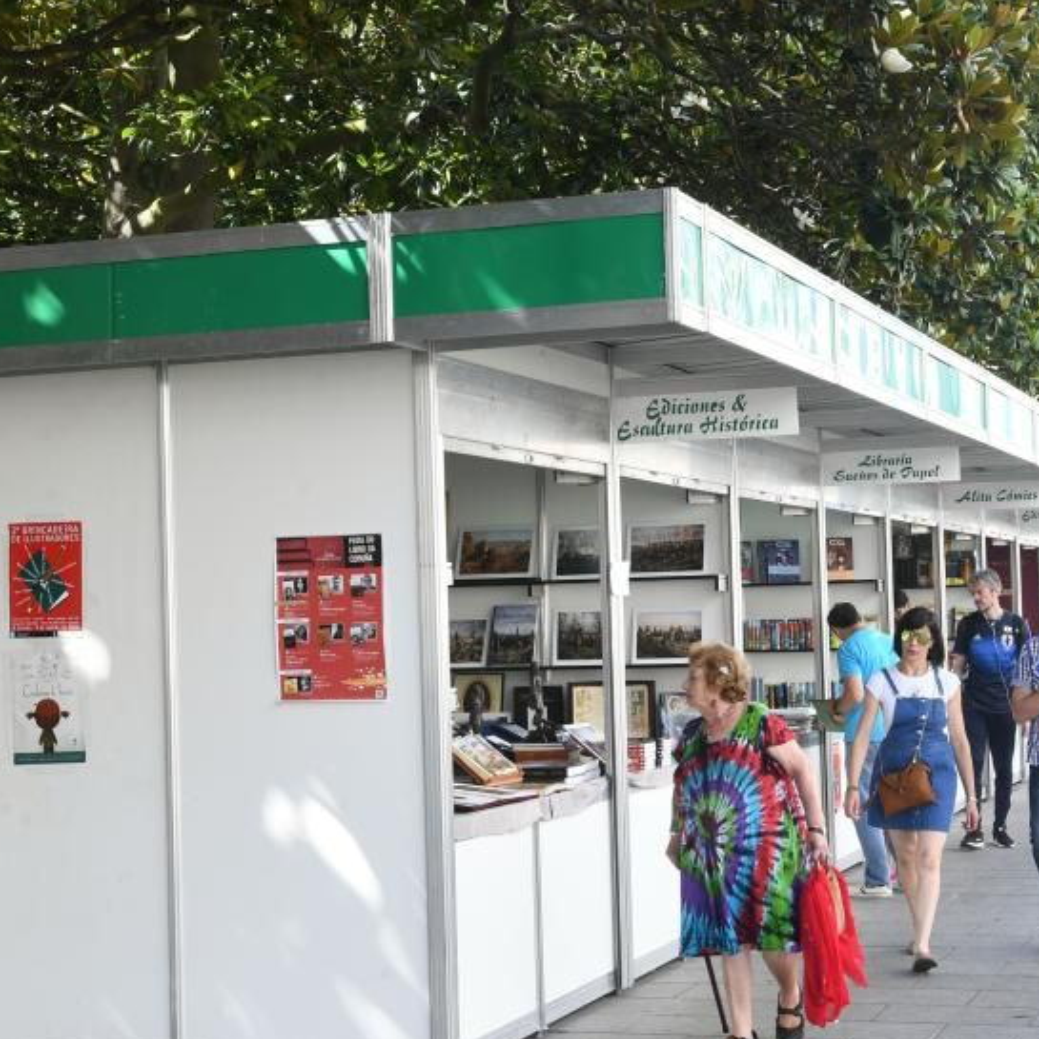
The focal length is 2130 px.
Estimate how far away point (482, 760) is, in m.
8.695
